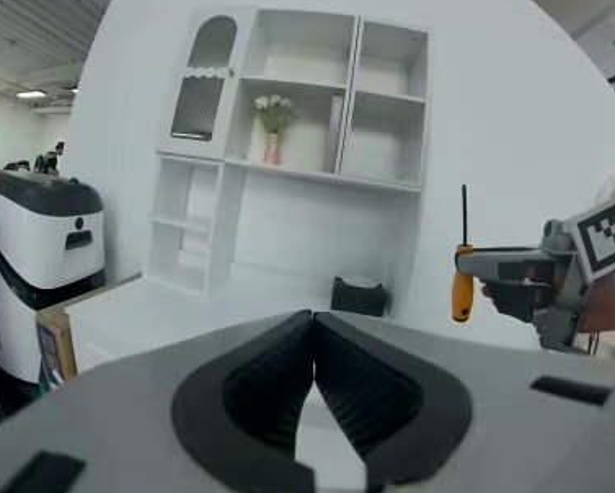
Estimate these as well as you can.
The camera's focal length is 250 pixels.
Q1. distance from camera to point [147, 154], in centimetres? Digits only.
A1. 101.3

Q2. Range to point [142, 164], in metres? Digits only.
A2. 1.024

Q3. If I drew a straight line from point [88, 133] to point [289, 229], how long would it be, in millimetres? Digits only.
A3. 1288

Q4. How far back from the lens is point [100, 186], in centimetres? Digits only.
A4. 106.9

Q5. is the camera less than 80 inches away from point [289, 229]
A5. Yes.

